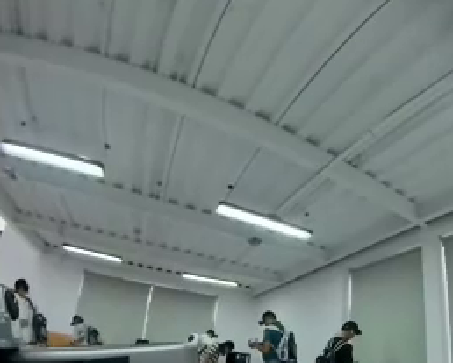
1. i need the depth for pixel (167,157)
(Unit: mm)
roughly 3416 mm
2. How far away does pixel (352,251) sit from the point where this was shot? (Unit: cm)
roughly 391.0 cm
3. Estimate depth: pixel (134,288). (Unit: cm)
roughly 612.3 cm
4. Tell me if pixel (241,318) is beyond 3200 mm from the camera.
yes
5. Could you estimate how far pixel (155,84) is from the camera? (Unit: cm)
roughly 245.2 cm
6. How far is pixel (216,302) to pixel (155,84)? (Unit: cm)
roughly 497.3 cm
